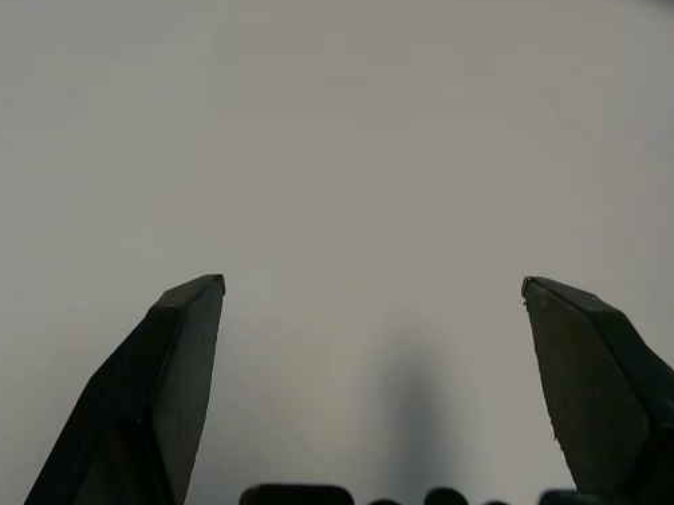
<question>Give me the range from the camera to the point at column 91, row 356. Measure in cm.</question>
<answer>14.8 cm</answer>
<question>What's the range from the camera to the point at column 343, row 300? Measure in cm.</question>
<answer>16.9 cm</answer>
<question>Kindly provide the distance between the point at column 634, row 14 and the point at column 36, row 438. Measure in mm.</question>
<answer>332 mm</answer>
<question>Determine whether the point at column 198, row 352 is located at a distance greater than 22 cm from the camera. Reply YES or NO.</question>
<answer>NO</answer>
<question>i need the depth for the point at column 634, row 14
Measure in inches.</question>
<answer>11.2 in</answer>
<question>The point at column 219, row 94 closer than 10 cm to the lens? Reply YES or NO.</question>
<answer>NO</answer>
